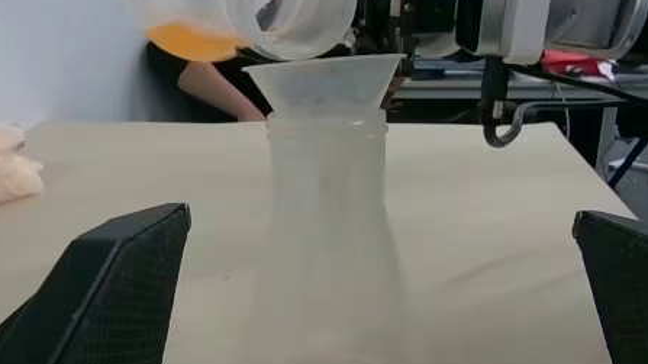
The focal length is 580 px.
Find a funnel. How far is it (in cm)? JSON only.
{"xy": [324, 86], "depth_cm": 19.0}
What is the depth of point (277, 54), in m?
0.228
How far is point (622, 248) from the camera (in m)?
0.085
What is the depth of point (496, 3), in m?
0.247
